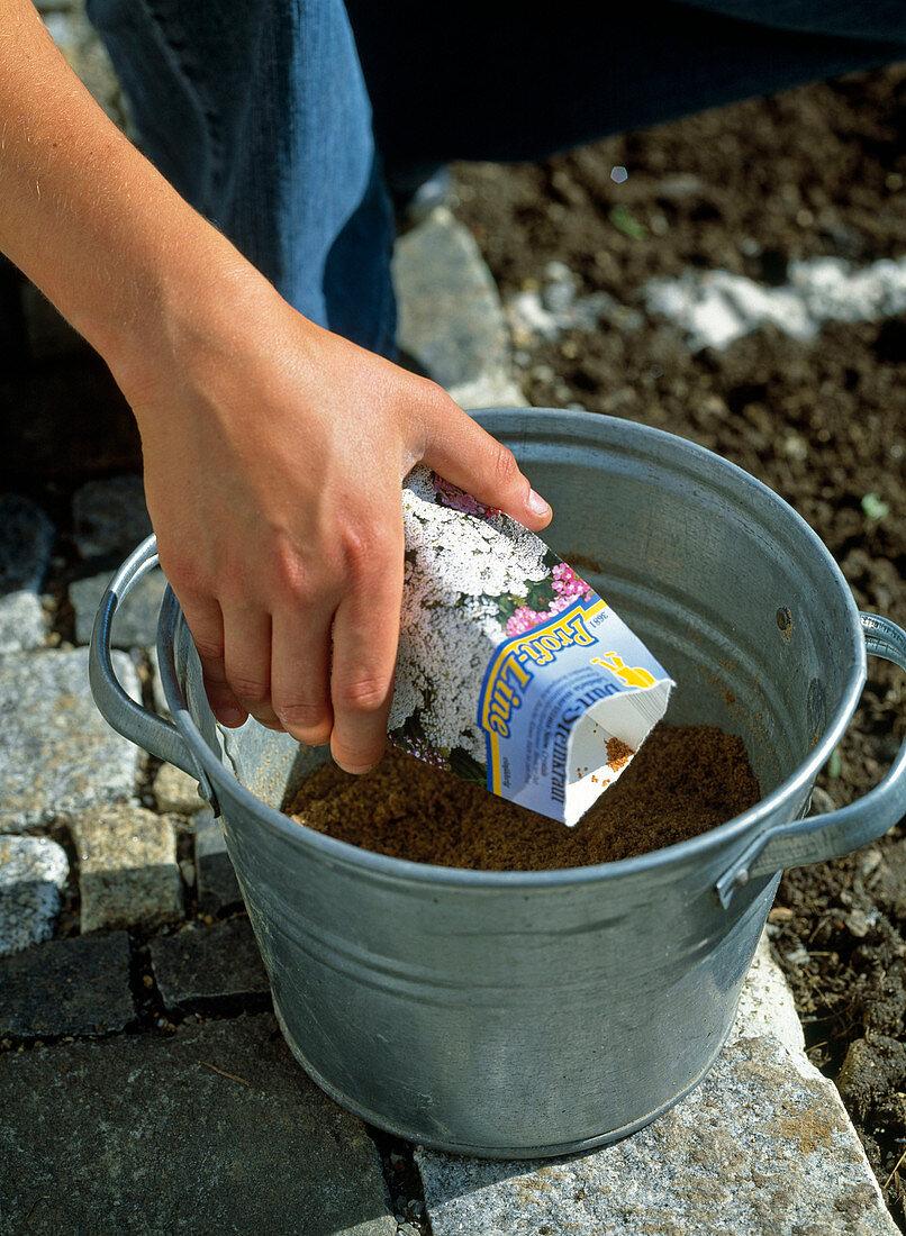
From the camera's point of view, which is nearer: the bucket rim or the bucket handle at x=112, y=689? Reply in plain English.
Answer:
The bucket rim is in front.
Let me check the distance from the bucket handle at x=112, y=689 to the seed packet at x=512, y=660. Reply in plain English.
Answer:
Around 14.1 cm.
